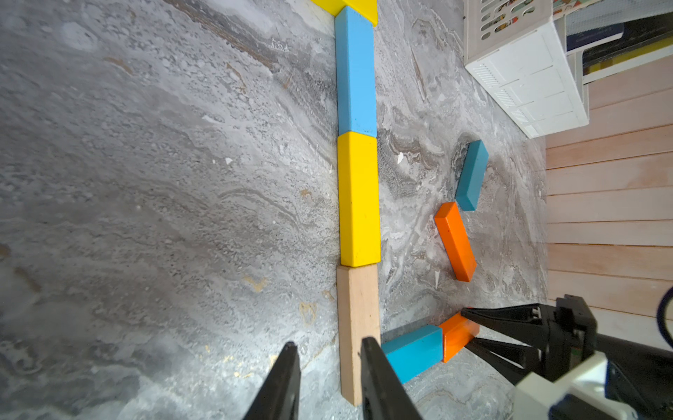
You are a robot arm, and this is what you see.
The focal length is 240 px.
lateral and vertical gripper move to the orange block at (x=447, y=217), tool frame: right: 12.3 centimetres / down: 2.7 centimetres
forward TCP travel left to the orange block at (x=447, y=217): 15.7 centimetres
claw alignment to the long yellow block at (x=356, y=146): right: 1.8 centimetres / up: 5.3 centimetres
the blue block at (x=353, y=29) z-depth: 17.1 centimetres
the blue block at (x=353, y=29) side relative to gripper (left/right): right
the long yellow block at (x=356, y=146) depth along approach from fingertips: 10.8 centimetres
